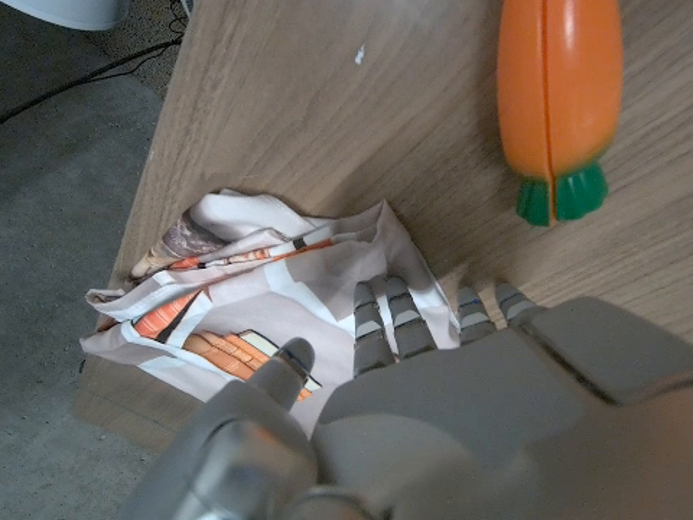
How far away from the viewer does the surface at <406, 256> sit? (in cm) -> 18.5 centimetres.
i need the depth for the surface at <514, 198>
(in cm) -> 16.0 centimetres.
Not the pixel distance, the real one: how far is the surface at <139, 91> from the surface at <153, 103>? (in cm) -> 4.6 centimetres.
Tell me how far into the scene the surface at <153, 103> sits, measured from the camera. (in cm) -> 112.6 centimetres.
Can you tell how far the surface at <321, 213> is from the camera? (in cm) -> 20.0 centimetres.
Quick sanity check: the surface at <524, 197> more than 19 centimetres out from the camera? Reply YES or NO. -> NO.
